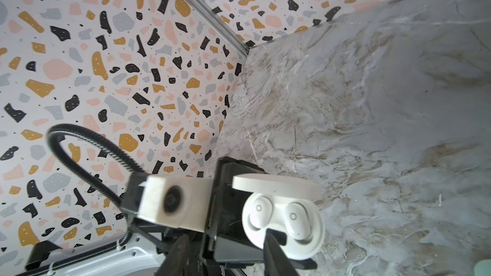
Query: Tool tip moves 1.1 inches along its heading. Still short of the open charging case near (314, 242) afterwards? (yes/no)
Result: no
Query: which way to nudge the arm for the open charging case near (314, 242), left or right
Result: right
